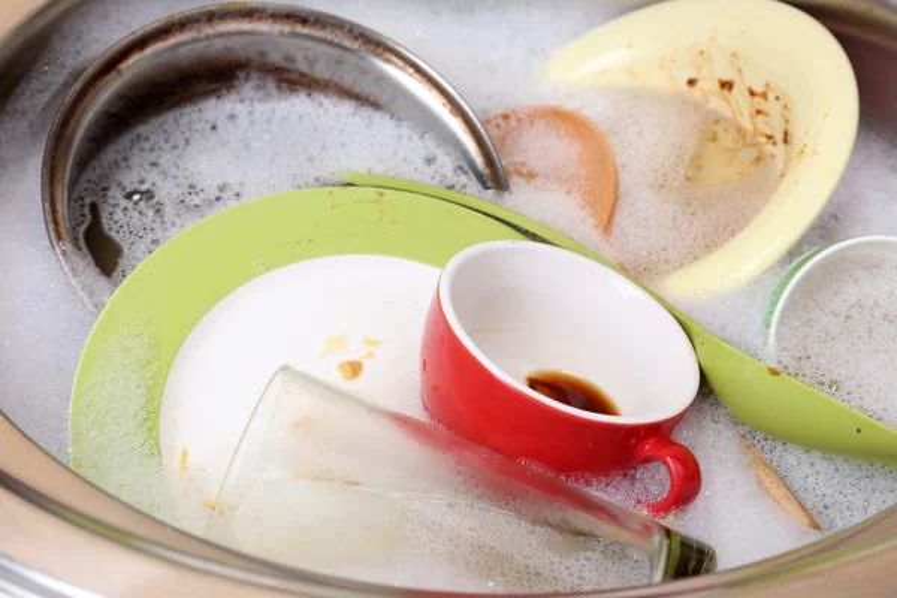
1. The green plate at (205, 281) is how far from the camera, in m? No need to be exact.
0.48 m
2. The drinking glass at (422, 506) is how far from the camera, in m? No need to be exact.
0.40 m
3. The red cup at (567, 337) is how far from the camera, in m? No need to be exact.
0.48 m
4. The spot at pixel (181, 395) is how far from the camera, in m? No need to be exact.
0.46 m
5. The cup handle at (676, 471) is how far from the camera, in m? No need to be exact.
0.42 m
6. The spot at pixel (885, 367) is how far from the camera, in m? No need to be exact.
0.49 m
